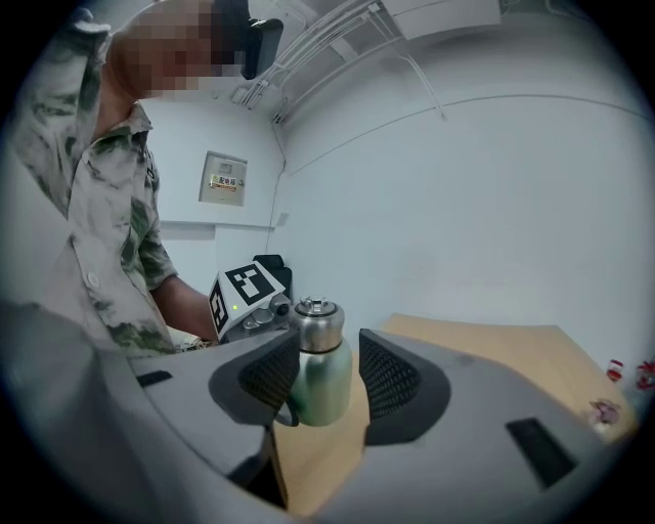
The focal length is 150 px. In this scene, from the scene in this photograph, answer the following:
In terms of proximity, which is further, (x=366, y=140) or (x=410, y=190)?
(x=366, y=140)

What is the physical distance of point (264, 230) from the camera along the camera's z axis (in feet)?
6.49

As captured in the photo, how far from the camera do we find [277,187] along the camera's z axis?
203.6cm

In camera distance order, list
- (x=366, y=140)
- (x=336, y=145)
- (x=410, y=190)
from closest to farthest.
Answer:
(x=410, y=190), (x=366, y=140), (x=336, y=145)

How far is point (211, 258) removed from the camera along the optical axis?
1.58 meters

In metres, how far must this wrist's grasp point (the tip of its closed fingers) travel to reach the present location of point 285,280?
1.90

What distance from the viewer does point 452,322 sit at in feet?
2.47

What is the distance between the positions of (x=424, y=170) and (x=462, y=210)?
39.7 cm

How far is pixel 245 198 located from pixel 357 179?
139.2cm

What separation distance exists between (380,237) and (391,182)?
1.492ft

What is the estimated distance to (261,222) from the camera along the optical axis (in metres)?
1.91

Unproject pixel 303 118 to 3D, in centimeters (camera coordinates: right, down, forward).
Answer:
(-37.4, -206.3, 182.5)

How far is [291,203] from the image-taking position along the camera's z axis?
197.1 cm

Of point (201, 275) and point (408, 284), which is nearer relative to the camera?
point (408, 284)

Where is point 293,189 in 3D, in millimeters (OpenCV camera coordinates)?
(-475, -902, 1953)

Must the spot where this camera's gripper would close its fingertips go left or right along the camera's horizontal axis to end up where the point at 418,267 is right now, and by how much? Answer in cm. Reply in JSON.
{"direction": "right", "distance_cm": 62.7}

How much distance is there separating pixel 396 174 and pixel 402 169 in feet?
0.21

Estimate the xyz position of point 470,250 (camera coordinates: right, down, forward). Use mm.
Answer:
(873, -42, 756)

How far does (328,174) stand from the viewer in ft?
5.10

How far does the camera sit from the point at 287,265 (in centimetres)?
202.5

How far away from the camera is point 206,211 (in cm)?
141.6

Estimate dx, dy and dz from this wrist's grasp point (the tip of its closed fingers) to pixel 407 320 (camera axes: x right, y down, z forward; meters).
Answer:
(0.511, 0.354, 0.774)

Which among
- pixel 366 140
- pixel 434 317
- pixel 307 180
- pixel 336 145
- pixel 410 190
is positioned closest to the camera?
pixel 434 317

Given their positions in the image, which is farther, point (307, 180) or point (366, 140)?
point (307, 180)

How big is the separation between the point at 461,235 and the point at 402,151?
785mm

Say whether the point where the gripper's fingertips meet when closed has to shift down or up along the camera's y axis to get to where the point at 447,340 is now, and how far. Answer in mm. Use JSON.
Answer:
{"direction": "down", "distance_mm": 355}

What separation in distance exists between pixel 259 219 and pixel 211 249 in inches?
27.69
